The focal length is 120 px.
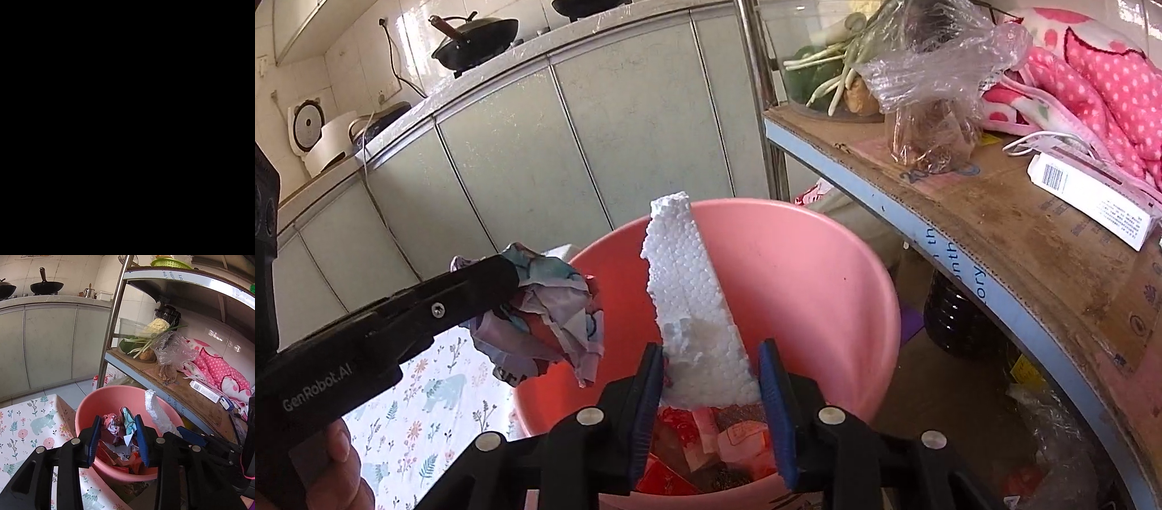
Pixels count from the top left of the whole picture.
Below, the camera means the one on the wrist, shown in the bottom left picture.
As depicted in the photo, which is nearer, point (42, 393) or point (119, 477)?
point (119, 477)

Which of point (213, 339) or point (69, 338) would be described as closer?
point (213, 339)

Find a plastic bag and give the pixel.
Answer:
[172,351]

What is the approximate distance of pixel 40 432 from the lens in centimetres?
16.8

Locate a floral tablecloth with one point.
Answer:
(2, 431)

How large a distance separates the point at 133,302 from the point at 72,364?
0.73 m

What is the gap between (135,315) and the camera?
85.7 cm

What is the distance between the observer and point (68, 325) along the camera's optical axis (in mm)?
747

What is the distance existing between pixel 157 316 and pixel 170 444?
66.2 cm

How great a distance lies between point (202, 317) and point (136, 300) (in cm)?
54.2

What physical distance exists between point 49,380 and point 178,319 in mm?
1017

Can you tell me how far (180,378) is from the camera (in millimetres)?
452

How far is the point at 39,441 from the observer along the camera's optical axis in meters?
0.15

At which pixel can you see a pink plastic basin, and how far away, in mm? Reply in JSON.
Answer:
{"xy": [111, 396], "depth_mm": 291}

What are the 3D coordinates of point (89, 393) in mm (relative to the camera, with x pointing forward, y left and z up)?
(1040, 343, -92)

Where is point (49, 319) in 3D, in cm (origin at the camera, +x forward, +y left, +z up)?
(62.0, 52.0, 44.2)

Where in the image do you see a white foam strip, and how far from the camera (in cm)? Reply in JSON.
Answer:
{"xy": [156, 411], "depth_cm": 18.8}

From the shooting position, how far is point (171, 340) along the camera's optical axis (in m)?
0.46

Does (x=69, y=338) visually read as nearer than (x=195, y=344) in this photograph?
No

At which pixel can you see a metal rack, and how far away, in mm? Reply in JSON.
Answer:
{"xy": [188, 390], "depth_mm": 378}

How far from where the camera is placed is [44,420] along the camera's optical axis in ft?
0.63

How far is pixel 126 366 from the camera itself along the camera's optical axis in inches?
18.28
